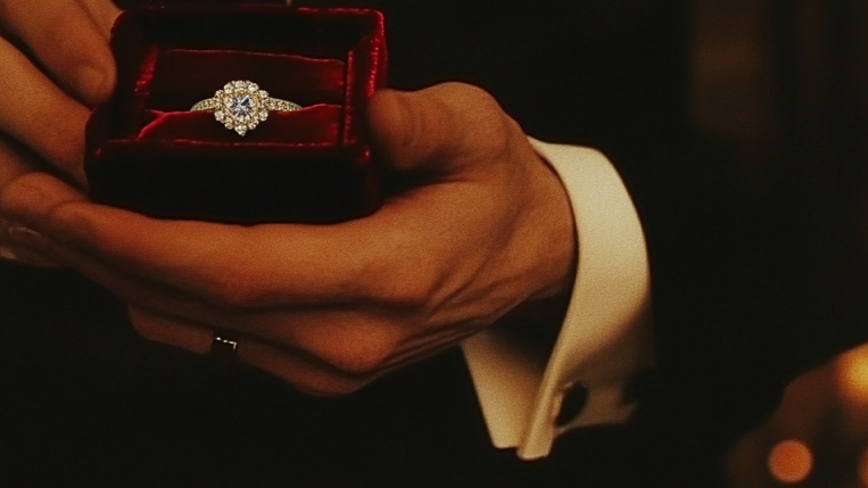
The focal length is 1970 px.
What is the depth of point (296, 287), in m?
0.51
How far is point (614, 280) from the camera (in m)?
0.55
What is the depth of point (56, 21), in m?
0.54
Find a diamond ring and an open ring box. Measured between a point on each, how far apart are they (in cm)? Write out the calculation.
Diamond ring: at (242, 105), depth ≈ 49.8 cm
Open ring box: at (215, 154), depth ≈ 48.6 cm
Difference across the image ≈ 1.4 cm
Depth difference = 49.8 − 48.6 = 1.2 cm
Distance = √(difference across the image² + depth difference²) = √(1.4² + 1.2²) = 1.8 cm
